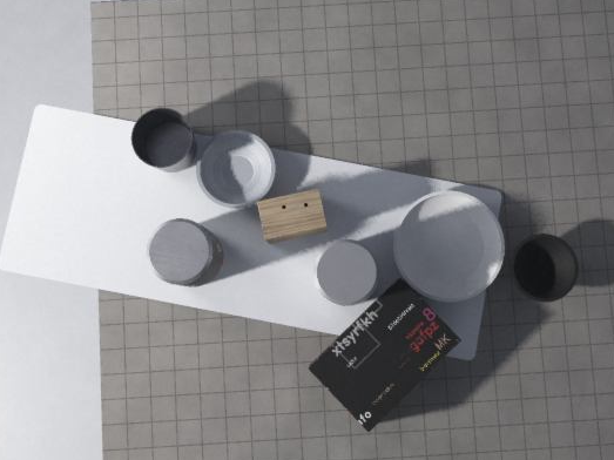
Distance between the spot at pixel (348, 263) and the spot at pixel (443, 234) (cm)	16.4 centimetres
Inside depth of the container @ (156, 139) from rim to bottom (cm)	6.3 centimetres
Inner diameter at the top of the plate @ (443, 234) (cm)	12.6 centimetres
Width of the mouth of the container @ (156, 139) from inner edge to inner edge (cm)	6.9 centimetres
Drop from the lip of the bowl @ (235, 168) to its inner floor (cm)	2.3 centimetres
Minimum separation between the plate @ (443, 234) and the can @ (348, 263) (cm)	2.5 centimetres
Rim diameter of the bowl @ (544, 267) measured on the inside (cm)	7.2 centimetres
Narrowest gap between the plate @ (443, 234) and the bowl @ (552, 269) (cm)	1.5 centimetres
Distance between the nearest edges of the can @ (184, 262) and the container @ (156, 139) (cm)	6.6 centimetres
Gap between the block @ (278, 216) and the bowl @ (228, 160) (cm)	0.7 centimetres
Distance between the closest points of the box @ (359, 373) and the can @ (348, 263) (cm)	1.0 centimetres
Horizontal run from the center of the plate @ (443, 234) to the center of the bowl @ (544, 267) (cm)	11.3 centimetres
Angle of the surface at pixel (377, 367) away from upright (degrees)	90 degrees
